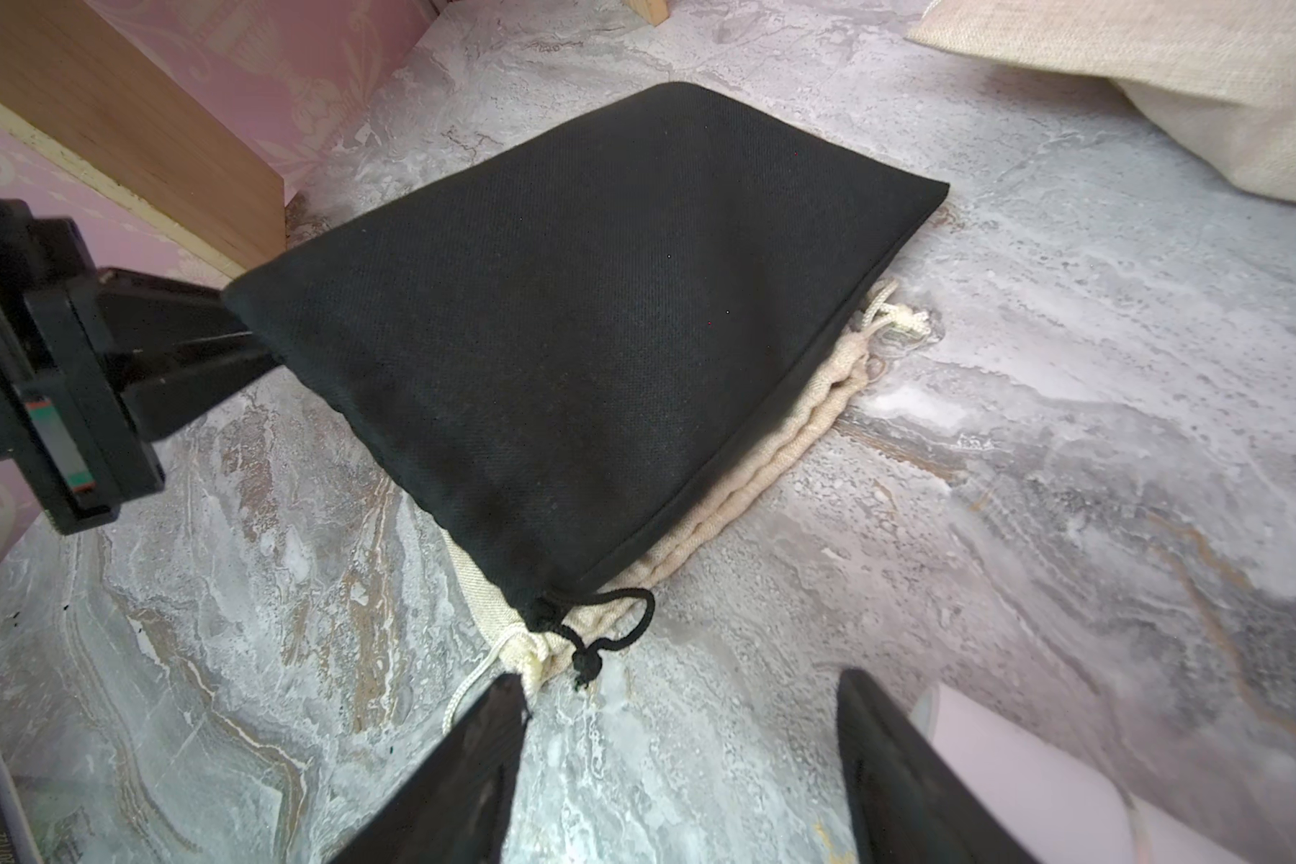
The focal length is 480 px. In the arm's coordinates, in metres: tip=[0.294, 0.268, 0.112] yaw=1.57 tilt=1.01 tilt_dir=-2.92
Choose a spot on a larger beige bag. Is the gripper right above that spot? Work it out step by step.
Larger beige bag: at (1241, 73)
Where the gripper would land: (762, 709)
Error right in the picture: about 0.181 m
Error up in the picture: about 0.170 m
Picture right, in the arm's axes = (cos(yaw), sin(yaw)) = (cos(1.57), sin(1.57)) = (0.001, 1.000)
Picture up, in the arm's axes = (-sin(yaw), cos(yaw)) = (-1.000, 0.001)
Move = error right * picture right + error up * picture up = 0.181 * (0.001, 1.000) + 0.170 * (-1.000, 0.001) = (-0.170, 0.181) m
New position = tip + move = (0.294, 0.268) + (-0.170, 0.181) = (0.124, 0.449) m
Length of the move = sqrt((-0.170)^2 + 0.181^2) = 0.248 m
Lined up (within 0.02 m)? 0.248 >= 0.02, so no
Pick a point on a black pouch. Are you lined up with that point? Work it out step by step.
Black pouch: at (559, 331)
Where the gripper would land: (762, 709)
Error right in the picture: about -0.054 m
Error up in the picture: about 0.116 m
Picture right, in the arm's axes = (cos(yaw), sin(yaw)) = (cos(1.57), sin(1.57)) = (0.001, 1.000)
Picture up, in the arm's axes = (-sin(yaw), cos(yaw)) = (-1.000, 0.001)
Move = error right * picture right + error up * picture up = -0.054 * (0.001, 1.000) + 0.116 * (-1.000, 0.001) = (-0.116, -0.054) m
New position = tip + move = (0.294, 0.268) + (-0.116, -0.054) = (0.178, 0.214) m
Length of the move = sqrt((-0.116)^2 + (-0.054)^2) = 0.128 m
Lined up (within 0.02 m)? 0.128 >= 0.02, so no
